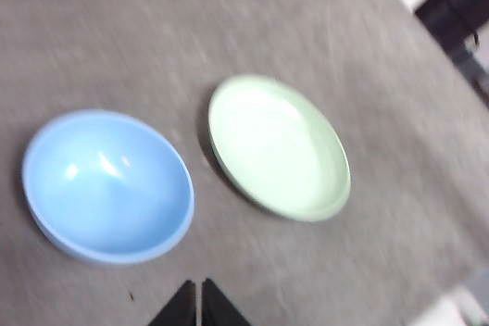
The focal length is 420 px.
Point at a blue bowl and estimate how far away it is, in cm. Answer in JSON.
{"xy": [107, 185], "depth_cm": 37.4}
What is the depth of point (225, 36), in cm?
58.8
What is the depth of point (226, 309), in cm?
10.1
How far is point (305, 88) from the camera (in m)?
0.619
